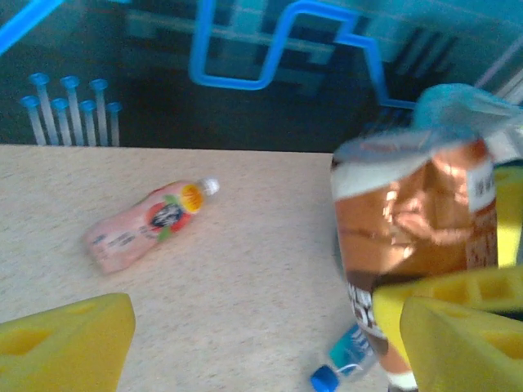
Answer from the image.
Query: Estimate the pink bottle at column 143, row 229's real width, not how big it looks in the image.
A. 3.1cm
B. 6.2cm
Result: B
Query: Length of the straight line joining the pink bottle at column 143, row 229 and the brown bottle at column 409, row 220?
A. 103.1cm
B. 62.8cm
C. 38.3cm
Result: C
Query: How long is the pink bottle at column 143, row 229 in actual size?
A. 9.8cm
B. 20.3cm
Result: B
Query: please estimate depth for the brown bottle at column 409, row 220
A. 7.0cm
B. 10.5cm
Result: B
